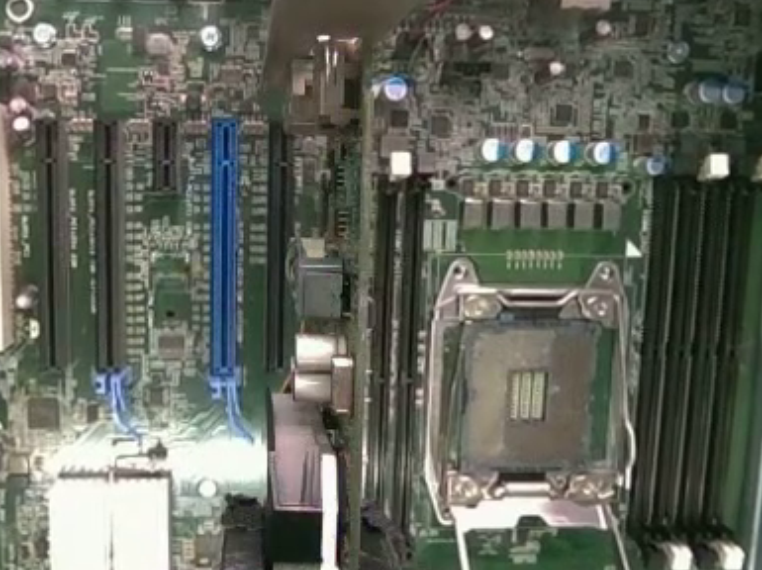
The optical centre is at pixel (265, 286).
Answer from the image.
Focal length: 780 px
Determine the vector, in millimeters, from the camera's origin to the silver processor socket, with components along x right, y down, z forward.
(99, 38, 296)
